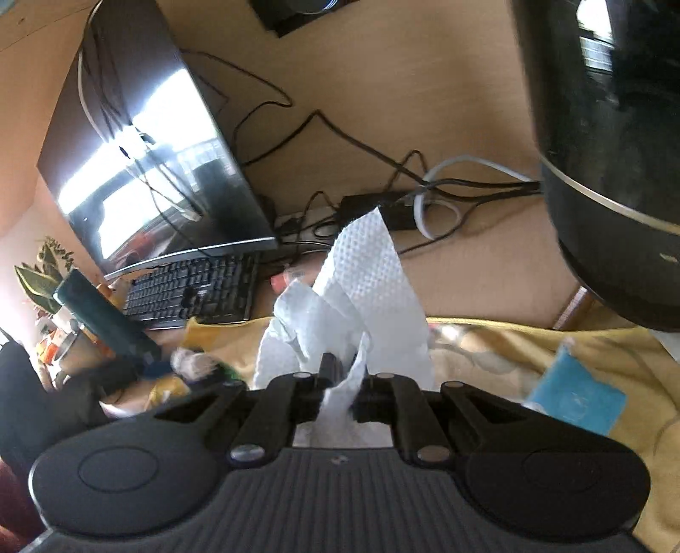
<question>What is the distance between the camera and the surface at 276,438? [centimetres] Reply in plain English.</question>
<answer>Approximately 6.0 cm.</answer>
<question>What is the distance between the camera and the surface at 538,375? [centimetres] Reply in plain English.</question>
<answer>Approximately 20.4 cm.</answer>
<question>What is the distance between the camera and the surface at 235,257? [centimetres] Reply in plain English.</question>
<answer>Approximately 44.7 cm.</answer>
<question>What is the distance between the camera and the surface at 248,302? [centimetres] Reply in plain English.</question>
<answer>Approximately 41.3 cm.</answer>
<question>What is the distance between the camera and the surface at 500,277? [centimetres] Reply in plain English.</question>
<answer>Approximately 28.7 cm.</answer>
<question>What is the distance between the camera and the surface at 442,39? [centimetres] Reply in plain English.</question>
<answer>Approximately 24.2 cm.</answer>
